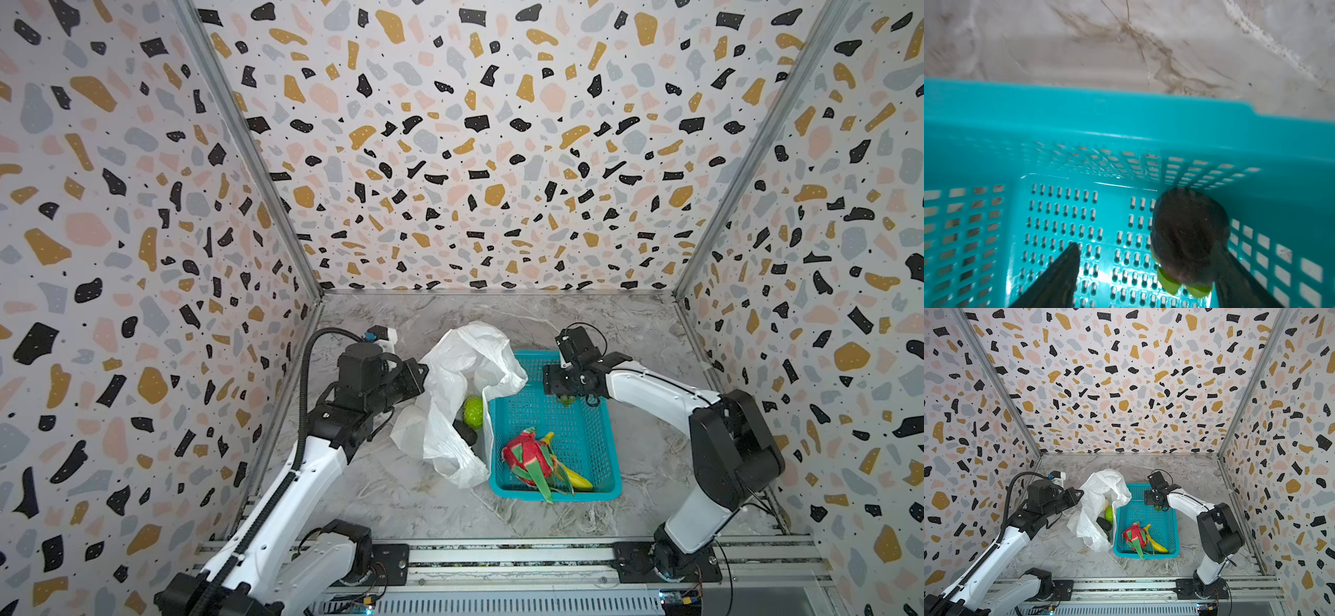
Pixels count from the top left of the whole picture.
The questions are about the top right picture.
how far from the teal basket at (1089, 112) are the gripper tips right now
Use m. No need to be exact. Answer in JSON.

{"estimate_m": 0.07}

